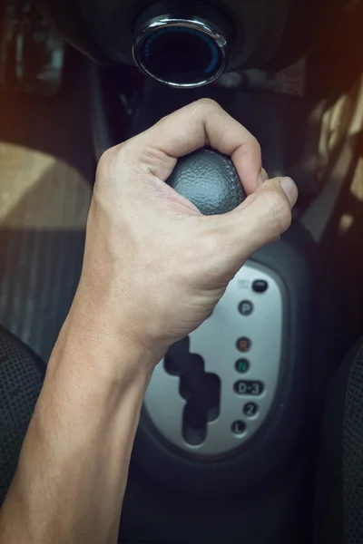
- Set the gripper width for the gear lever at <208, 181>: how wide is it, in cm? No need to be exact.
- 4 cm.
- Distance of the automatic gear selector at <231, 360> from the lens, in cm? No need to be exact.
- 64 cm.
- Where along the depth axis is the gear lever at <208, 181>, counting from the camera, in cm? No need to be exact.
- 49 cm.
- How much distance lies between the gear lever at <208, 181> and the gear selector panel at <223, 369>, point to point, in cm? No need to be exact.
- 19 cm.
